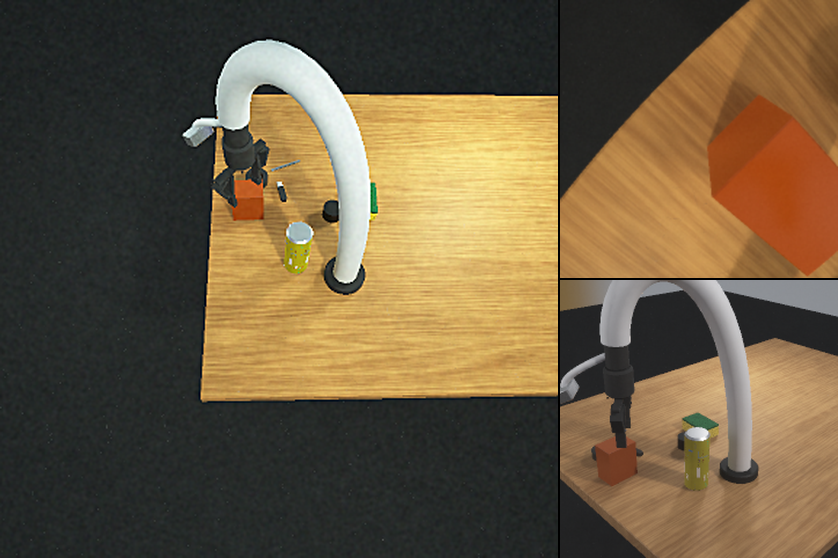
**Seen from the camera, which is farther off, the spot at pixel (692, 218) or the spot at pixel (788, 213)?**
spot at pixel (692, 218)

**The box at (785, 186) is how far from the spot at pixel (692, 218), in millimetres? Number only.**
115

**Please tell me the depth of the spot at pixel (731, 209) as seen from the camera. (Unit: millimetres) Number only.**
146

